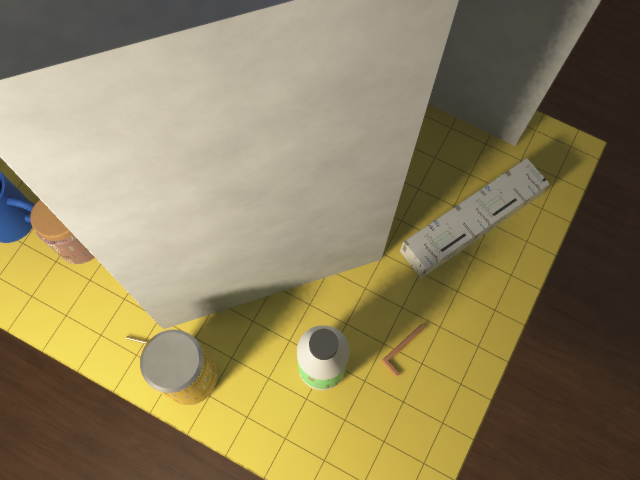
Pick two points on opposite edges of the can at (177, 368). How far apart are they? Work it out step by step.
Actual size: about 6.1 cm
Opposite edges: (157, 389), (200, 346)
Size in pixels = sqrt((200 - 157)^2 + (389 - 346)^2) = 61 px
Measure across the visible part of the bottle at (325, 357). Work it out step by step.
Actual size: about 5.4 cm
Opposite edges: (297, 357), (348, 357)
Size in pixels = 348 - 297 = 51 px
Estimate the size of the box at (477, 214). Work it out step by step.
Actual size: about 20.4 cm
Opposite edges: (409, 262), (538, 172)
Size in pixels = sqrt((538 - 409)^2 + (262 - 172)^2) = 157 px
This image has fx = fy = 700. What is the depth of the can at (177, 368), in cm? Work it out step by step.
Depth = focal length * actual size / size in pixels = 700 * 6.1 / 61 = 70.0 cm
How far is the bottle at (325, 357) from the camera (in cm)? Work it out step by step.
Depth = focal length * actual size / size in pixels = 700 * 5.4 / 51 = 74.1 cm
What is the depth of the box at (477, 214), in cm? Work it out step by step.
Depth = focal length * actual size / size in pixels = 700 * 20.4 / 157 = 91.0 cm
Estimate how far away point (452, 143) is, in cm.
95.1
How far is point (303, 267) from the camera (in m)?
0.816
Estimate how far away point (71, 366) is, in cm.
84.6
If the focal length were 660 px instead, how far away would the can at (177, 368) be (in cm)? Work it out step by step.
Depth = focal length * actual size / size in pixels = 660 * 6.1 / 61 = 66.0 cm
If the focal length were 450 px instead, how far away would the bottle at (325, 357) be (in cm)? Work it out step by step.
Depth = focal length * actual size / size in pixels = 450 * 5.4 / 51 = 47.6 cm
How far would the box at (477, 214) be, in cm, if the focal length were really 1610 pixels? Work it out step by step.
Depth = focal length * actual size / size in pixels = 1610 * 20.4 / 157 = 209.2 cm
